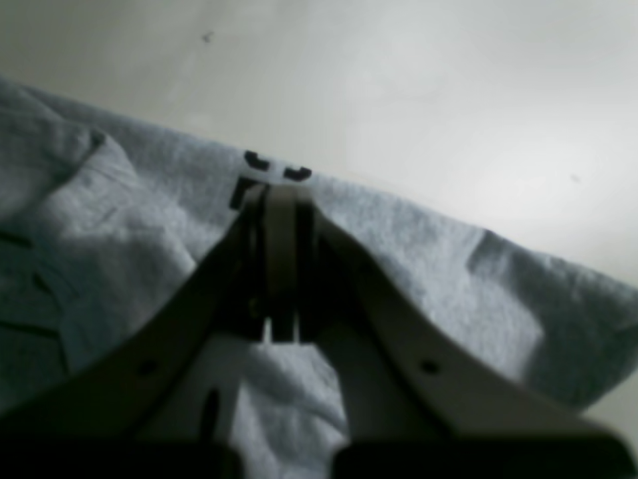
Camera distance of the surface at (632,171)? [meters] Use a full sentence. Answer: The depth of the surface at (632,171) is 0.241 meters.
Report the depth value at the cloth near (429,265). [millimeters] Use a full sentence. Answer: The cloth near (429,265) lies at roughly 192 millimeters from the camera.
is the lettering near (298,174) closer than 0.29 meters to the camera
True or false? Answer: true
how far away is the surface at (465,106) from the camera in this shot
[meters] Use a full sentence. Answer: Relative to the camera, the surface at (465,106) sits at a depth of 0.217 meters.
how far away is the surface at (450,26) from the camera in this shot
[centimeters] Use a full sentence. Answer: The distance between the lens and the surface at (450,26) is 21.6 centimeters.
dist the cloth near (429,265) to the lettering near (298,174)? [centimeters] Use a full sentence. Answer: distance from the cloth near (429,265) to the lettering near (298,174) is roughly 8.3 centimeters
